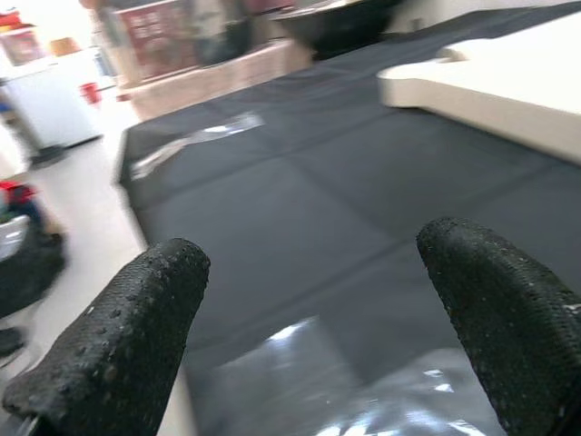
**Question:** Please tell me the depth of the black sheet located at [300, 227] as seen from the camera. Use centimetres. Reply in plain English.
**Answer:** Along the camera's viewing axis, the black sheet located at [300, 227] is 26.3 centimetres out.

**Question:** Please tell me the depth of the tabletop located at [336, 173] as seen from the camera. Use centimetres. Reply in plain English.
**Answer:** Along the camera's viewing axis, the tabletop located at [336, 173] is 31.9 centimetres out.

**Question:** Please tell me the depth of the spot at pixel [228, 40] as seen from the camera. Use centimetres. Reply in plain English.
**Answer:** Along the camera's viewing axis, the spot at pixel [228, 40] is 110.0 centimetres out.

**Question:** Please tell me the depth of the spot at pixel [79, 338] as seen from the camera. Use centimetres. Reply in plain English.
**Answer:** Along the camera's viewing axis, the spot at pixel [79, 338] is 5.9 centimetres out.

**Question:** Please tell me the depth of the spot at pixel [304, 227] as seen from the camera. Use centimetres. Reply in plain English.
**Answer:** Along the camera's viewing axis, the spot at pixel [304, 227] is 26.2 centimetres out.

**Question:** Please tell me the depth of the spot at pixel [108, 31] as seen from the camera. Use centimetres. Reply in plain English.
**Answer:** Along the camera's viewing axis, the spot at pixel [108, 31] is 100.6 centimetres out.

